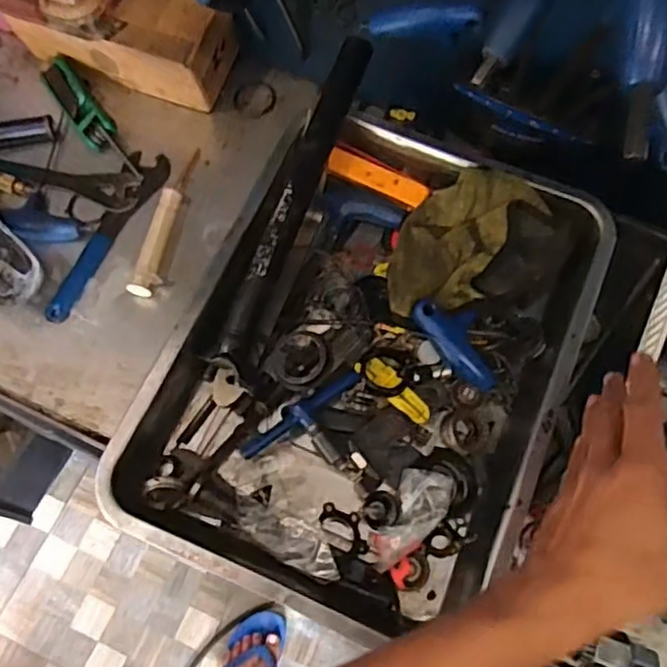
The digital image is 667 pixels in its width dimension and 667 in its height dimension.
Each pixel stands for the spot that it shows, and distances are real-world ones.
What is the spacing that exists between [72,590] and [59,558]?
6.8 centimetres

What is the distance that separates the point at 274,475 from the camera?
50.4cm

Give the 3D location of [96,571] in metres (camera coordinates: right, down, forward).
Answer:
(-0.475, 0.479, 1.333)

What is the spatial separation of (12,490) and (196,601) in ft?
2.29

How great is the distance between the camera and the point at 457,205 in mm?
548

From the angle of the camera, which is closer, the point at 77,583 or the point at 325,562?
the point at 325,562

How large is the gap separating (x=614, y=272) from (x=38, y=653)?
1259mm

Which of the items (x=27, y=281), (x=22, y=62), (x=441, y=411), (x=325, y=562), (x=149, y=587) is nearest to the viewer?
(x=325, y=562)

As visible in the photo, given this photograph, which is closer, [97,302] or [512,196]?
[512,196]

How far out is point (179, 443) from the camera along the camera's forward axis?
1.728 ft

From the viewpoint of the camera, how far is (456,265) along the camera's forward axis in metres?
0.54

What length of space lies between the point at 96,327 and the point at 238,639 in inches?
34.92

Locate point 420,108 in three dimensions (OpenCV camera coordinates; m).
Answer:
(0.089, -0.231, 0.680)

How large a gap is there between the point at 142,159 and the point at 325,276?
0.801 feet

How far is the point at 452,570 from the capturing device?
1.612 ft

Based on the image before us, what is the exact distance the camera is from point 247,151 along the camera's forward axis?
678mm

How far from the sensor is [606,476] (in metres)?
0.38

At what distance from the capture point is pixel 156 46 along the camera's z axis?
0.61 m

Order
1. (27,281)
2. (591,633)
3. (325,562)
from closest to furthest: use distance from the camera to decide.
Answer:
(591,633)
(325,562)
(27,281)

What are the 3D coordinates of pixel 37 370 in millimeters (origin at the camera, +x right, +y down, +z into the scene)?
(-268, 34, 601)

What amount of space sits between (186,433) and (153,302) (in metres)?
0.15

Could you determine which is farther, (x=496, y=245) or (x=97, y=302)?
(x=97, y=302)

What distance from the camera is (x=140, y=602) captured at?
51.50 inches
